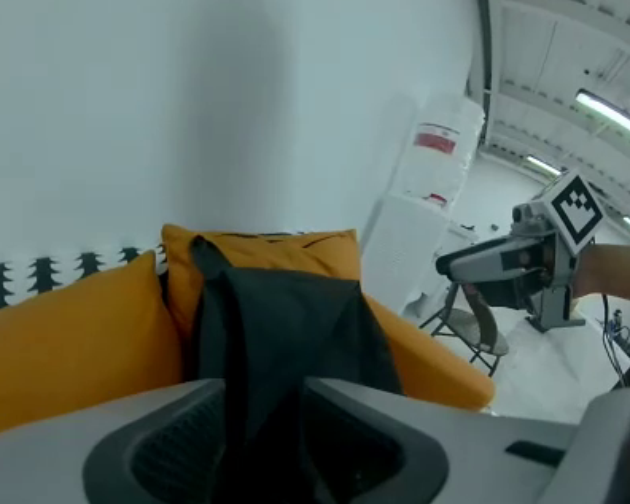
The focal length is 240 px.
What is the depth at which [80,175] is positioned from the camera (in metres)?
0.237

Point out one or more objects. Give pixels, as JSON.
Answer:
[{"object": "backpack", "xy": [290, 320]}]

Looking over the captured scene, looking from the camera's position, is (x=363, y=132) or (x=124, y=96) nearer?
(x=124, y=96)

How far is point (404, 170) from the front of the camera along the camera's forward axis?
111.5 cm

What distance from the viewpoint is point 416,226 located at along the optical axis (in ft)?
3.483

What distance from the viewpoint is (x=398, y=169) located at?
1.162 metres

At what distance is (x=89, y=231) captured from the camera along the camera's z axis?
27.5 cm

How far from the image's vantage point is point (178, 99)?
31.4 cm

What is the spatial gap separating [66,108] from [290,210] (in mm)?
557

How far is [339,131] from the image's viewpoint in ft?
2.305

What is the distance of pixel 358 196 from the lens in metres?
0.987

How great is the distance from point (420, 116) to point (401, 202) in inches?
16.74

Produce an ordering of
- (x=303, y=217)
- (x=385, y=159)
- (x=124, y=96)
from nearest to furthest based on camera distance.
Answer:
(x=124, y=96) < (x=303, y=217) < (x=385, y=159)

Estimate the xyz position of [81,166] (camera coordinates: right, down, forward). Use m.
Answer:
(-0.324, -0.132, 0.235)

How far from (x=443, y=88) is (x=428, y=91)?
1.017 feet

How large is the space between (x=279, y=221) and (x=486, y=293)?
523 millimetres

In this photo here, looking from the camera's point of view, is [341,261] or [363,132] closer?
[341,261]

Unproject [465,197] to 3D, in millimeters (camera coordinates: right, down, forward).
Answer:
(3078, -1100, 4655)
